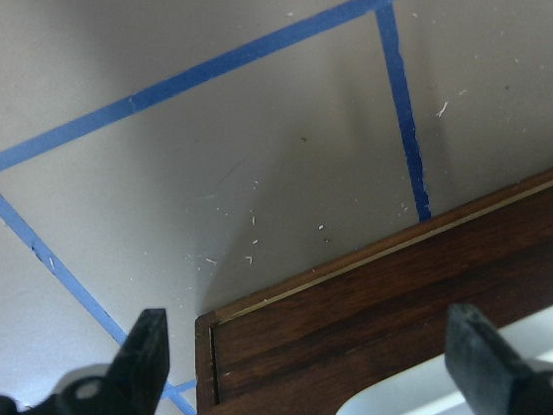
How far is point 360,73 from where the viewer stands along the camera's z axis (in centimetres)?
25.8

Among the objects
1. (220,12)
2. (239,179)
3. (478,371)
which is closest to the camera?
(478,371)

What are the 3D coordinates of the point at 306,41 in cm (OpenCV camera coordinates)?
(1.6, -8.8, 24.3)

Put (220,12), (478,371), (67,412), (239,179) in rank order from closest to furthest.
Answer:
1. (67,412)
2. (478,371)
3. (220,12)
4. (239,179)

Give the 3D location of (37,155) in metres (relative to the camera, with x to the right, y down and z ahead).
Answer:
(-0.132, -0.028, 0.253)

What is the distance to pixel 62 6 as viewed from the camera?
0.214 metres

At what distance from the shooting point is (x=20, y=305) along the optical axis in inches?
12.21

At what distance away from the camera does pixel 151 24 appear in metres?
0.225

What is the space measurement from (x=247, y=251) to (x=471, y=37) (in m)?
0.189

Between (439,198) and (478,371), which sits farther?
(439,198)

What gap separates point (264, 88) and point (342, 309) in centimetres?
14.7

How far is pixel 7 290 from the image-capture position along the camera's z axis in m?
0.301

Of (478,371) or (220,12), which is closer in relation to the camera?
(478,371)

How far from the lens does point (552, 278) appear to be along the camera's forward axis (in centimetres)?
25.9

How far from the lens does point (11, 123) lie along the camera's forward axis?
241 millimetres

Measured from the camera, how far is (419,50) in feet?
0.842

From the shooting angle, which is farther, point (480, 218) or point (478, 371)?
point (480, 218)

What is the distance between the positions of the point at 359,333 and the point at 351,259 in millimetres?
59

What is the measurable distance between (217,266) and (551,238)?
0.211 metres

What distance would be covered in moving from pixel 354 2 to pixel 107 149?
0.154m

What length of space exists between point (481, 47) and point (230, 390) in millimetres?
252

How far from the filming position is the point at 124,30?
225 mm

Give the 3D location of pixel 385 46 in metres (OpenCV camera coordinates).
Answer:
(0.059, -0.088, 0.252)
